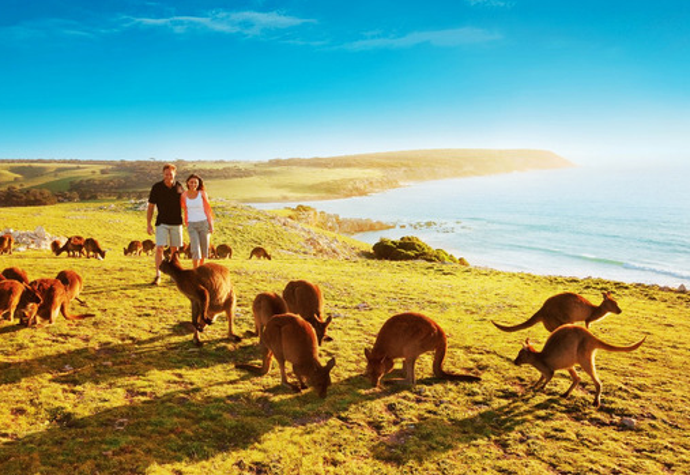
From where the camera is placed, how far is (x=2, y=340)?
7865 mm

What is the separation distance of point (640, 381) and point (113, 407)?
1030 cm

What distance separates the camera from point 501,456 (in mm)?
5996

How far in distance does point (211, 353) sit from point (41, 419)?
330 centimetres

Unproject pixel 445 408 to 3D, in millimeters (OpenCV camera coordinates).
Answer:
(1736, 2985, 7131)

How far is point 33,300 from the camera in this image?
8755 millimetres

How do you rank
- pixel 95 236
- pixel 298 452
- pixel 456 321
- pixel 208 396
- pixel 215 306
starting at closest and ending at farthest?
pixel 298 452 < pixel 208 396 < pixel 215 306 < pixel 456 321 < pixel 95 236

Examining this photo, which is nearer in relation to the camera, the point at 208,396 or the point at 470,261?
the point at 208,396

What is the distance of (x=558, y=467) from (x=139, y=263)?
17714 mm

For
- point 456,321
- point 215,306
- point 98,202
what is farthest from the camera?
point 98,202

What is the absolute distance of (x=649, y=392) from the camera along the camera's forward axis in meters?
8.45

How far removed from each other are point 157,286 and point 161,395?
770 centimetres

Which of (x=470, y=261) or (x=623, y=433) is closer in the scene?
(x=623, y=433)

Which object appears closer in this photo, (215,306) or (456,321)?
(215,306)

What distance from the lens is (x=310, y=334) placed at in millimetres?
6933

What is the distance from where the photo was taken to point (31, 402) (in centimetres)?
600

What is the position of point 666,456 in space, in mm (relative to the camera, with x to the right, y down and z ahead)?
(4828, 3307, 6349)

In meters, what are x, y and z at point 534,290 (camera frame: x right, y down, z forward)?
(9.46, 2.68, 20.76)

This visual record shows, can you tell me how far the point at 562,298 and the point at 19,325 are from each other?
12.7 meters

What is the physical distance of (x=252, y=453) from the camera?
5471 millimetres

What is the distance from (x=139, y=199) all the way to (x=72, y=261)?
50118 millimetres

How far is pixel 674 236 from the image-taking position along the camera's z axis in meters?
70.2

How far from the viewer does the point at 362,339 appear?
10433 millimetres
